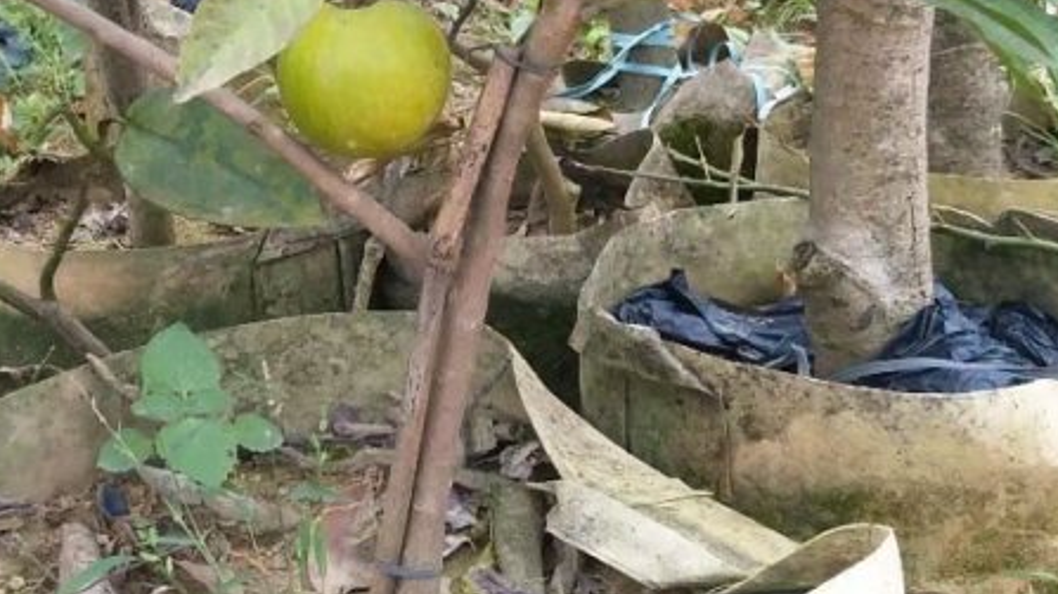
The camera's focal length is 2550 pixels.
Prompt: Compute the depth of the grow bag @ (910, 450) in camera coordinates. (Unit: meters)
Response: 1.647 meters.

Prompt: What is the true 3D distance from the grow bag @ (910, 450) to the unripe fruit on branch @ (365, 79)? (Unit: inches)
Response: 22.7 inches.

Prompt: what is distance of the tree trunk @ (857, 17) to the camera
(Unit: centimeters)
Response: 175.9 centimeters.

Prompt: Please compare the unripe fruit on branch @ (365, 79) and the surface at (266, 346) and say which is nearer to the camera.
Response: The unripe fruit on branch @ (365, 79).

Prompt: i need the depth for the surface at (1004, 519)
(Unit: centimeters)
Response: 166.4 centimeters.

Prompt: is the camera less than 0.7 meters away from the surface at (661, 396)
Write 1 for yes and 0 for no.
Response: 0

